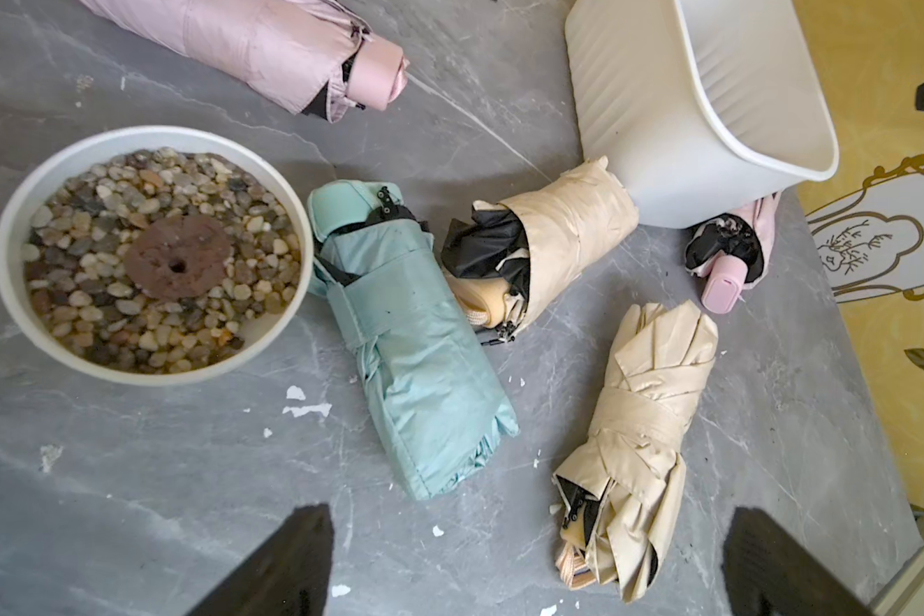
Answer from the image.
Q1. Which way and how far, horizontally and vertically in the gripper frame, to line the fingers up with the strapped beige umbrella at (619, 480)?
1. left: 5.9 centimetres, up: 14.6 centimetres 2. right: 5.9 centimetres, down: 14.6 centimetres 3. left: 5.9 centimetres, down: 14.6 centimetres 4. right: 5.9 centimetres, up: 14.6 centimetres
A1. 2

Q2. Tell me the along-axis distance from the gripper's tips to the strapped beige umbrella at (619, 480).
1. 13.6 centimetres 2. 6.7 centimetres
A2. 1

